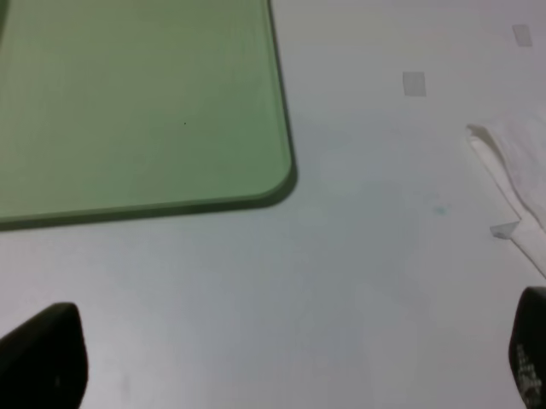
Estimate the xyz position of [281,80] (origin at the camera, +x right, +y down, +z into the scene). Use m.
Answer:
(0.003, -0.112, 0.457)

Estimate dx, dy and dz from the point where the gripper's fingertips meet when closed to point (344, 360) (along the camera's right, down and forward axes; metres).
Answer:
(0.037, 0.063, 0.192)

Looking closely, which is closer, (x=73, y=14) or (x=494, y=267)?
(x=494, y=267)

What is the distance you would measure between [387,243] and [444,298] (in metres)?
0.053

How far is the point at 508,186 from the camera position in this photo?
0.388 meters

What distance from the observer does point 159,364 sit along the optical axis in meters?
0.319

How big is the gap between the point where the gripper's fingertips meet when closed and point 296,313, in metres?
0.214

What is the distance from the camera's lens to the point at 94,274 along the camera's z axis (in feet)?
1.161

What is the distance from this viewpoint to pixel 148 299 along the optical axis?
0.343m

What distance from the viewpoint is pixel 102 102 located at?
43.6 cm

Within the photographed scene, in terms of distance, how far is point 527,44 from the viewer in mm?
479

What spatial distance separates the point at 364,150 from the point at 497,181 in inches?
3.99

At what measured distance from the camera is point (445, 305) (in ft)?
1.099

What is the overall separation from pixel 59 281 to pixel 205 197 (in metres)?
0.114

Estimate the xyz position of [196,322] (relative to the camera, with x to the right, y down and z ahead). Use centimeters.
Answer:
(-5.2, 7.4, 33.3)

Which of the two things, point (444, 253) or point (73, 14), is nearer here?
point (444, 253)

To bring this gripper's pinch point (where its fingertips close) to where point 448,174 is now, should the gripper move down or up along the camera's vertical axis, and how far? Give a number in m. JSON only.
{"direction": "up", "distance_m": 0.055}

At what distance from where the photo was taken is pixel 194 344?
0.324 metres

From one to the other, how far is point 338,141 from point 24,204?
242 millimetres

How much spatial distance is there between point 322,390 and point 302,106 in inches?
9.33

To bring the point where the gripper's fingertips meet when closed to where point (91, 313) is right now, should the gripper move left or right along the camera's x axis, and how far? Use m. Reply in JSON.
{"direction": "left", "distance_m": 0.123}

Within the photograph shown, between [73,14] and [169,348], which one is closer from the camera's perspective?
[169,348]

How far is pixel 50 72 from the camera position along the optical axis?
458 mm

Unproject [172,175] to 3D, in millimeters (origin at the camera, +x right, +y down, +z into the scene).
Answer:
(-79, -24, 391)

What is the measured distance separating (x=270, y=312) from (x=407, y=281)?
0.093 metres
